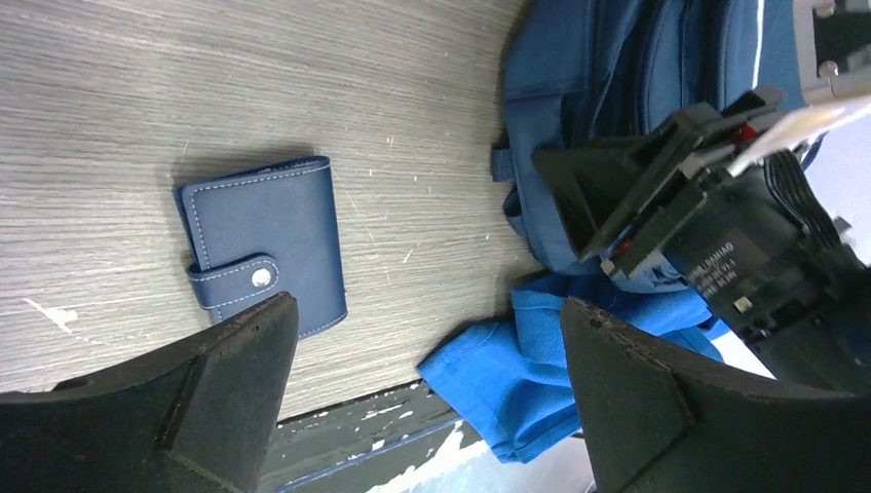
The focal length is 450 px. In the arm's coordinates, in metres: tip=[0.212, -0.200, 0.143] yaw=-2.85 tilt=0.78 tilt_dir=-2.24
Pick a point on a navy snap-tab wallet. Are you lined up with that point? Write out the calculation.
Navy snap-tab wallet: pixel (258, 213)
Spot straight below the gripper: (291, 208)
Error right in the image ≈ -0.016 m
Error up in the image ≈ 0.002 m
Image right, in the arm's axes = (cos(yaw), sin(yaw)) = (cos(-2.85), sin(-2.85)) = (-0.958, -0.287)
Image up, in the arm's axes = (-sin(yaw), cos(yaw)) = (0.287, -0.958)
Move = error right × image right + error up × image up = -0.016 × (-0.958, -0.287) + 0.002 × (0.287, -0.958) = (0.016, 0.003) m
New position = tip + move = (0.212, -0.200) + (0.016, 0.003) = (0.228, -0.197) m
Distance to move = √(0.016² + 0.003²) = 0.016 m
Lined up (within 0.02 m)? 0.016 < 0.02, so yes
